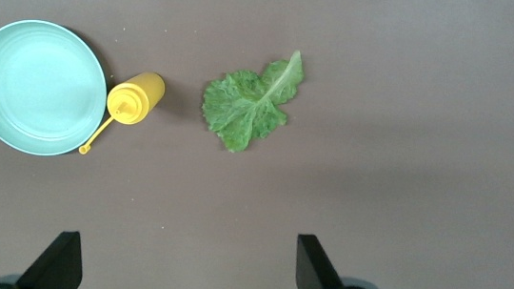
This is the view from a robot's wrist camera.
**Question:** If the image's left-right axis were kept as is, which side of the green lettuce leaf would the yellow squeeze bottle near (130,101) be on: right or left?
**Answer:** Left

**Question:** If a text caption were centered exactly between the green lettuce leaf and the yellow squeeze bottle near (130,101), on which side of the caption would the green lettuce leaf be: left or right?
**Answer:** Right

